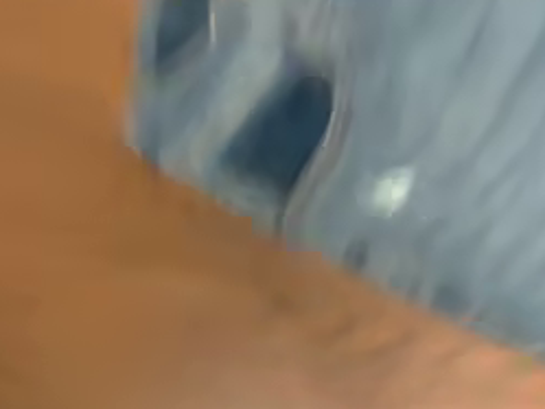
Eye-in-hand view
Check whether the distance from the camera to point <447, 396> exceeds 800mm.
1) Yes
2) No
2

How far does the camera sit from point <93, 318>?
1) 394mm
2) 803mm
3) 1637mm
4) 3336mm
1

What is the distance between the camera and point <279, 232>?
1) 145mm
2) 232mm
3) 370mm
3

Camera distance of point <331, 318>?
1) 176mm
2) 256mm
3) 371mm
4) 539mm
3

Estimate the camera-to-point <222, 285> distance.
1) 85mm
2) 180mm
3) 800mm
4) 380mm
4

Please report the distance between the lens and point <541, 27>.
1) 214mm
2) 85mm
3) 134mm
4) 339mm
4

